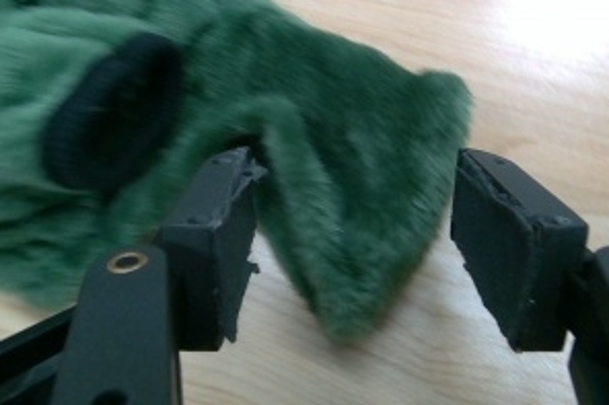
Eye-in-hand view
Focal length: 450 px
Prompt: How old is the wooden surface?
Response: I can't tell the age of the wooden surface from the photo.

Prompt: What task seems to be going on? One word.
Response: Grasping

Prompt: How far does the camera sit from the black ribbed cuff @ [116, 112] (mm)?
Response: Around 136 mm

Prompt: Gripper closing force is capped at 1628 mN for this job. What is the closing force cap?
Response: The closing force is capped at 1628 mN.

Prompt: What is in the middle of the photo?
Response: It is a piece of fuzzy green fabric, which looks like part of a garment.

